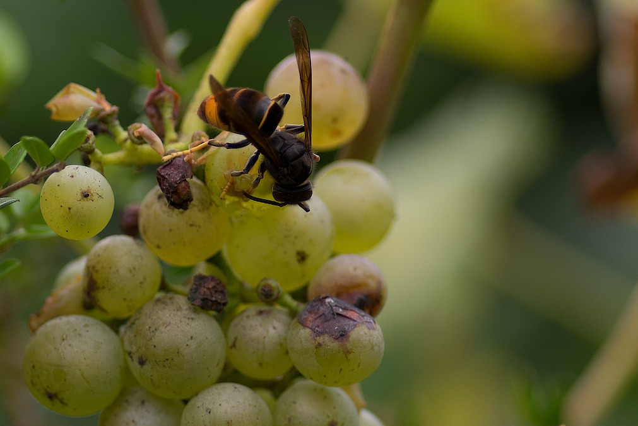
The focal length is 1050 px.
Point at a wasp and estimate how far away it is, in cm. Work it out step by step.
Position in the image: (267, 131)
Edges: (282, 206), (289, 20)
Size in the image = sqrt((289 - 282)^2 + (206 - 20)^2) = 186 px
True size: about 2.8 cm
Distance from the camera = focal length * true size / size in the image = 1050 * 2.8 / 186 = 15.8 cm
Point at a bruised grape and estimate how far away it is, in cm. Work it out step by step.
Position in the image: (335, 343)
Edges: (290, 326), (381, 358)
Size in the image = sqrt((381 - 290)^2 + (358 - 326)^2) = 96 px
True size: about 1.3 cm
Distance from the camera = focal length * true size / size in the image = 1050 * 1.3 / 96 = 14.2 cm
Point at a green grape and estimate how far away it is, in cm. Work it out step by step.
Position in the image: (281, 244)
Edges: (226, 259), (332, 230)
Size in the image = sqrt((332 - 226)^2 + (259 - 230)^2) = 110 px
True size: about 1.6 cm
Distance from the camera = focal length * true size / size in the image = 1050 * 1.6 / 110 = 15.3 cm
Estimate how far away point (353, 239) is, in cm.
16.8
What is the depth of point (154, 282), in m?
0.151
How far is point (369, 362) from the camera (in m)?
0.144
